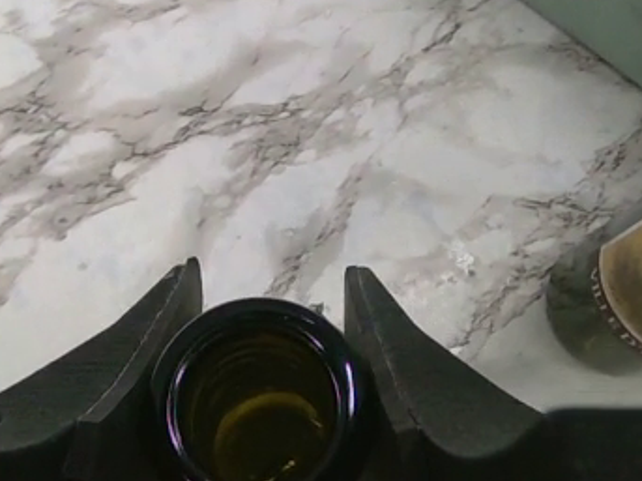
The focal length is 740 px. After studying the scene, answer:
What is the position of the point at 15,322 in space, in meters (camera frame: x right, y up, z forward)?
(-0.163, -0.044, 0.391)

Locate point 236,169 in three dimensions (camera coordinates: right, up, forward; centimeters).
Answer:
(-4.8, 4.1, 41.7)

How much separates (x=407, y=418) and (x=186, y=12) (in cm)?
41.0

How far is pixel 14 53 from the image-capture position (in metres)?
0.433

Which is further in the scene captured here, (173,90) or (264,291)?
(173,90)

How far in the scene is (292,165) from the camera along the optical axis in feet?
1.375

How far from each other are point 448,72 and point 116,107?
7.81 inches

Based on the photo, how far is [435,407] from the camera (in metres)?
0.080

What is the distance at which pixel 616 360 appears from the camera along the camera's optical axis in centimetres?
35.4

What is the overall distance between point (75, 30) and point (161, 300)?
1.204 feet

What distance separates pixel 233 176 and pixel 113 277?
0.086 meters

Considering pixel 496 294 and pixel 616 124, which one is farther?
pixel 616 124

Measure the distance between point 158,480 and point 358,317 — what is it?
0.128 feet

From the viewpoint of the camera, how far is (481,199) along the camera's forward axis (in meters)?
0.417

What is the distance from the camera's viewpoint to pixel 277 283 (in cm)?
40.1

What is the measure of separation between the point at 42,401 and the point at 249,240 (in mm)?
326

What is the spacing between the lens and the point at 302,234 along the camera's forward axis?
40.8cm

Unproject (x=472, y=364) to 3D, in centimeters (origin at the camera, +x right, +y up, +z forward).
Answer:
(8.0, -6.5, 39.3)

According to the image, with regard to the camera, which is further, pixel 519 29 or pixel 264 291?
pixel 519 29

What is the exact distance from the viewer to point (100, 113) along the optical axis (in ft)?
1.392

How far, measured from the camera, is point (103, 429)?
0.077 m
